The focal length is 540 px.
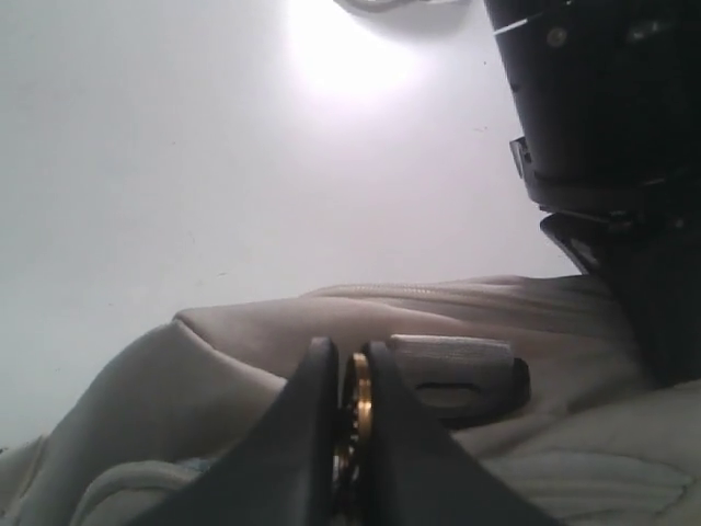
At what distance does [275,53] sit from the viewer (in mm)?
543

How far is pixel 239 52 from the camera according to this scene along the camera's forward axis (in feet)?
1.755

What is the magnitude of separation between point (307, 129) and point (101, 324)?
0.779ft

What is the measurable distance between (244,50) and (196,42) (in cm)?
4.7

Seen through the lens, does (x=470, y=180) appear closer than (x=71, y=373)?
No

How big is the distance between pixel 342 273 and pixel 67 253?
0.629ft

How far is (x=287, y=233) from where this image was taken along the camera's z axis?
0.414 meters

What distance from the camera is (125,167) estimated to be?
42.9 centimetres

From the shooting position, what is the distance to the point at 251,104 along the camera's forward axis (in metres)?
0.493

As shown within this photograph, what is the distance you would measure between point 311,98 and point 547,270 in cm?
26.2

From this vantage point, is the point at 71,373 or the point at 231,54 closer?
the point at 71,373

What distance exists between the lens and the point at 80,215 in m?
0.397

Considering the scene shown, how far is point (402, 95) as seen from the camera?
533 millimetres

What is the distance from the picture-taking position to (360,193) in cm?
45.0

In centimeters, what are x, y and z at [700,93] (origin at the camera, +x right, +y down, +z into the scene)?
(9.7, -4.0, 15.0)

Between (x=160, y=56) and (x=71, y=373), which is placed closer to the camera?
(x=71, y=373)

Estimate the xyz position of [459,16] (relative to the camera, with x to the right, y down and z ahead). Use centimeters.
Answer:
(12.8, -25.8, 63.3)

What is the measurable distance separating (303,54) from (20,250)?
317mm

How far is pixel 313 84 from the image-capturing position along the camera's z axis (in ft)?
1.716

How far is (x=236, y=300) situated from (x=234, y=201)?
9.0cm

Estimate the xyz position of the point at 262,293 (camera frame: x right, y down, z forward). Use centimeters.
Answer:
(-6.2, 3.9, 38.0)
